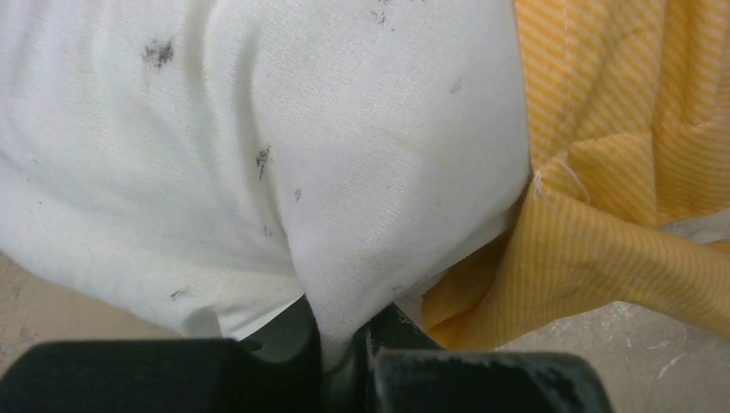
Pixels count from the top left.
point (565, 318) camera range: 231mm
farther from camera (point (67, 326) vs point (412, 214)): point (67, 326)
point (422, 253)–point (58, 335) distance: 348mm
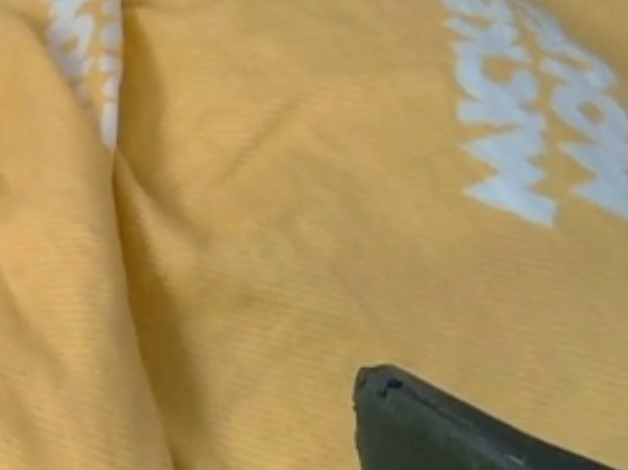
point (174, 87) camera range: 318mm
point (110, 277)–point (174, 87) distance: 78mm
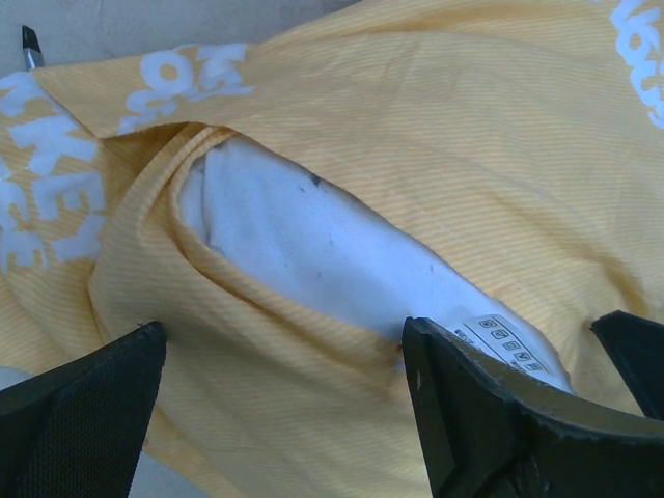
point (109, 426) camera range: 101mm
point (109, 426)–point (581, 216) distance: 196mm
